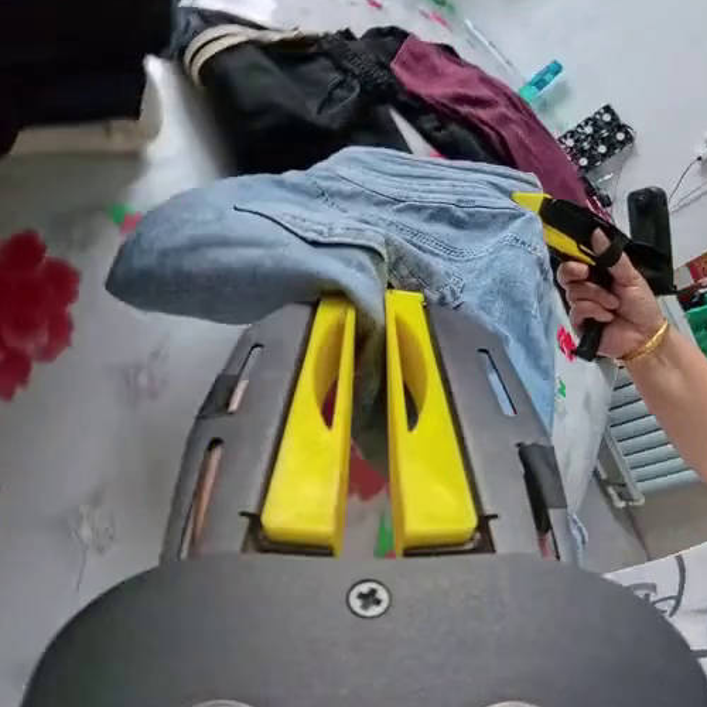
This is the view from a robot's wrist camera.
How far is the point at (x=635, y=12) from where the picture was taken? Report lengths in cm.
141.7
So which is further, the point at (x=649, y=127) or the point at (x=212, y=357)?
point at (x=649, y=127)
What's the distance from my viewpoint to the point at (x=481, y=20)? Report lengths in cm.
199.7
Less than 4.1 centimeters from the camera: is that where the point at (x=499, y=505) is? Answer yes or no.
No
